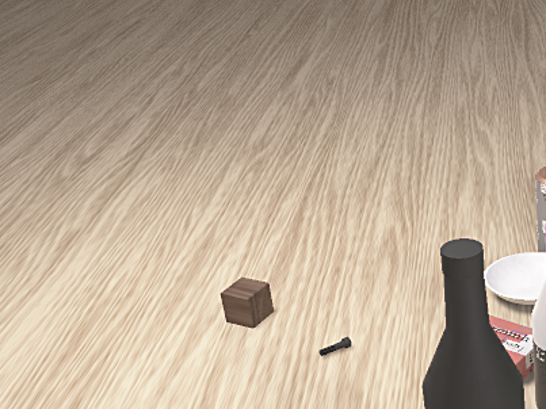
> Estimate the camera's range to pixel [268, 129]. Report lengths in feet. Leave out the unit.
6.1
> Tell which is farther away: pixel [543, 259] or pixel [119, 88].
pixel [119, 88]
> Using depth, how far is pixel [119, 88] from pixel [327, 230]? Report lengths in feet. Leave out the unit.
3.4
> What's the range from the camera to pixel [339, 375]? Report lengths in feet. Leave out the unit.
3.5
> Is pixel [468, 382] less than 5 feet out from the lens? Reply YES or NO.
YES
